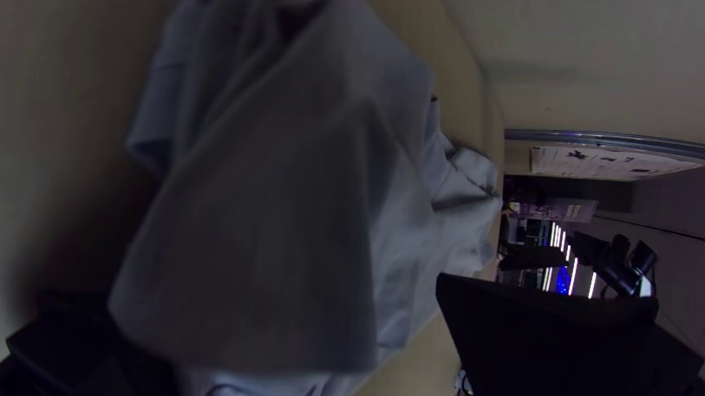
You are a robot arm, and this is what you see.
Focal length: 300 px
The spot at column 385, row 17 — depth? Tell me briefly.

Estimated at 17.8 centimetres.

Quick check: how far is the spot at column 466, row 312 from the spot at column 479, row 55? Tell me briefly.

Straight line: 51.2 centimetres.

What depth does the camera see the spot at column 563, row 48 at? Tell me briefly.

Approximately 35.9 centimetres.

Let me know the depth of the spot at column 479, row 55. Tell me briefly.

Somewhere near 45.5 centimetres.

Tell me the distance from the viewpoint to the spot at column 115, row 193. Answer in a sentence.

It's about 6.4 centimetres away.

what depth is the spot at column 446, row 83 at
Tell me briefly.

29.6 centimetres.

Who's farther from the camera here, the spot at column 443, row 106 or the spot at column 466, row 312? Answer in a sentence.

The spot at column 443, row 106 is further away.

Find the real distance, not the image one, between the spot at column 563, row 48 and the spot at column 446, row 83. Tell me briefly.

approx 28.6 centimetres

